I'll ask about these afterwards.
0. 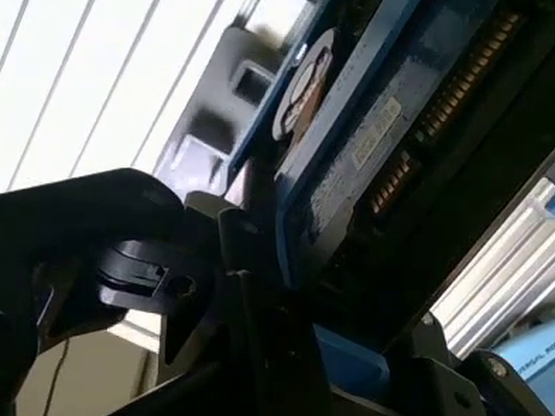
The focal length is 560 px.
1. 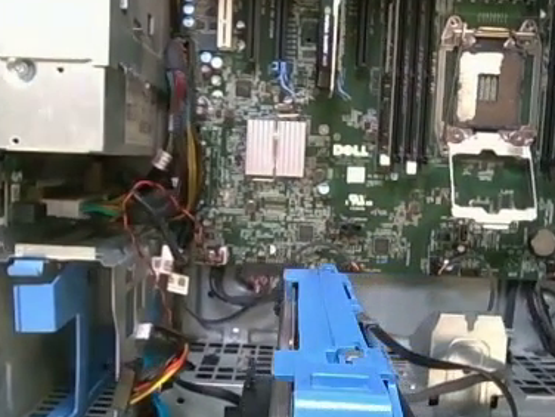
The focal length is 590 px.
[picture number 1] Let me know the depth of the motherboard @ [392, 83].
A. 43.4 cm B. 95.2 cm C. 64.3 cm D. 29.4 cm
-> A
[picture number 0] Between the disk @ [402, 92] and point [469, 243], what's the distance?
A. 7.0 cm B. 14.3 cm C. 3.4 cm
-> C
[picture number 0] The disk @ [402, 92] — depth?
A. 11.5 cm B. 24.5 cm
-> A
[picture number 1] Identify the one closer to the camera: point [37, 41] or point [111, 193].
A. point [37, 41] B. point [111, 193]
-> A
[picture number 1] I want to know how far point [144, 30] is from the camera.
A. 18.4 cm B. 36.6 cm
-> B
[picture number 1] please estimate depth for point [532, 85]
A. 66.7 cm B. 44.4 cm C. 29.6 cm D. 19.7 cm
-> B
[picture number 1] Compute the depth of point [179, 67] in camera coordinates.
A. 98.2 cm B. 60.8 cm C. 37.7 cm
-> C
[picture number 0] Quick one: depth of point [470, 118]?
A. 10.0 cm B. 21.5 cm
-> A
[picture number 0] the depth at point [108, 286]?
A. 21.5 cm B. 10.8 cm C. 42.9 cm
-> B
